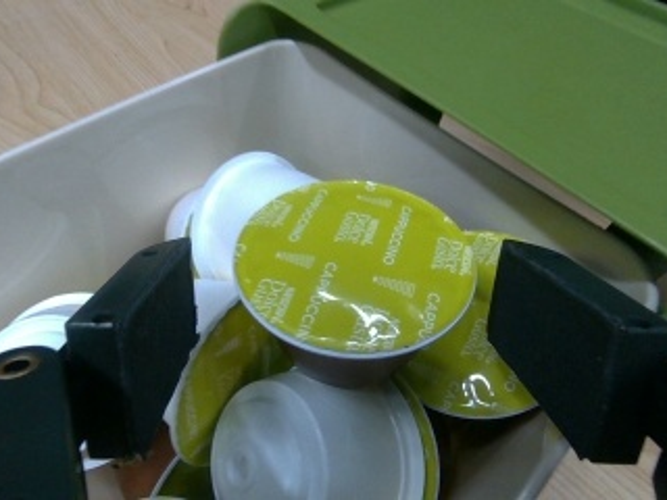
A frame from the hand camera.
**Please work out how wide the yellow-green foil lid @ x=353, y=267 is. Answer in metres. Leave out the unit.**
0.05

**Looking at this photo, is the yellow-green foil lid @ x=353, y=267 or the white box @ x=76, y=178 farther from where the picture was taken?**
white box

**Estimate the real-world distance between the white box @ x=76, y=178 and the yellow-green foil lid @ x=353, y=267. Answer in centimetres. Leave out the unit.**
9

